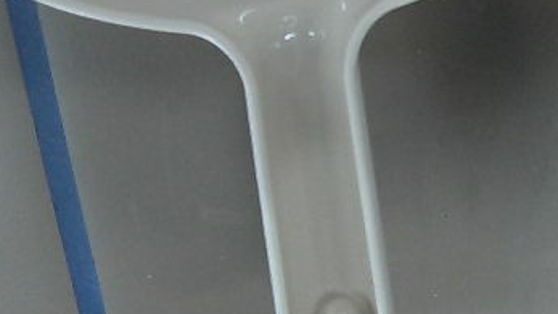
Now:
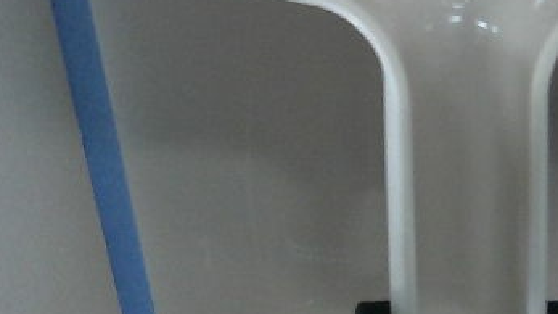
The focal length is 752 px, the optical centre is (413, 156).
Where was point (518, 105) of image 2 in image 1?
[331, 70]
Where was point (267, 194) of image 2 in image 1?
[182, 166]
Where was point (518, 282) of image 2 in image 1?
[335, 201]
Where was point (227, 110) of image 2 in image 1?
[147, 98]
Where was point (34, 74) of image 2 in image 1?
out of view
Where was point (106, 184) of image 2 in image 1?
[54, 160]
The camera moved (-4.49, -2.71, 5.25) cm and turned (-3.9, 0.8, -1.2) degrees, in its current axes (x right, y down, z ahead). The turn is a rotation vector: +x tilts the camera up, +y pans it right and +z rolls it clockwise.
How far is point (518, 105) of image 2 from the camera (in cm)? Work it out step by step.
Same point in image 1: (331, 70)
Lens distortion: small
Corrected for the turn = (331, 70) rotated by (3.9, -0.8, 1.2) degrees = (322, 16)
Parallax in x = 322 - 518 = -196 px
Pixels from centre = 322 - 413 = -91 px
Depth = (focal length · move right - pixels from centre · move ahead) / parallax = (752 · (-4.49) - (-91) · 5.25) / (-196) = (-3376.48 - (-477.75)) / (-196) = -2898.73 / (-196) = 14.8 cm
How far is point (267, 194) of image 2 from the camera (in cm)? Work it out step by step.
Same point in image 1: (182, 166)
Lens distortion: small
Corrected for the turn = (182, 166) rotated by (3.9, -0.8, 1.2) degrees = (170, 110)
Parallax in x = 170 - 267 = -97 px
Pixels from centre = 170 - 413 = -243 px
Depth = (focal length · move right - pixels from centre · move ahead) / parallax = (752 · (-4.49) - (-243) · 5.25) / (-97) = (-3376.48 - (-1275.75)) / (-97) = -2100.73 / (-97) = 21.7 cm
